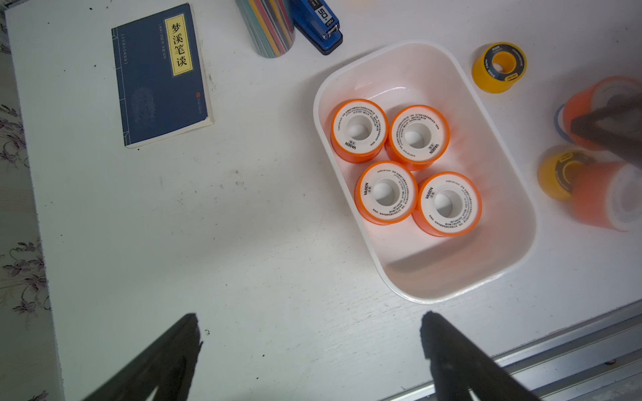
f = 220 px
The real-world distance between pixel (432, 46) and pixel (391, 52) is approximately 4.2cm.
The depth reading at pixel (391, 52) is 25.2cm.
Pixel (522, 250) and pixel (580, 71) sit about 25.9cm from each other.
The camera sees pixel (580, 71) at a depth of 29.0cm.
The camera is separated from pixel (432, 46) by 24.2cm.
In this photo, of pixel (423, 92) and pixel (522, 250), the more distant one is pixel (423, 92).
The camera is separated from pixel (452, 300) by 26.6cm.
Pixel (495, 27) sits 30.7cm from the camera.
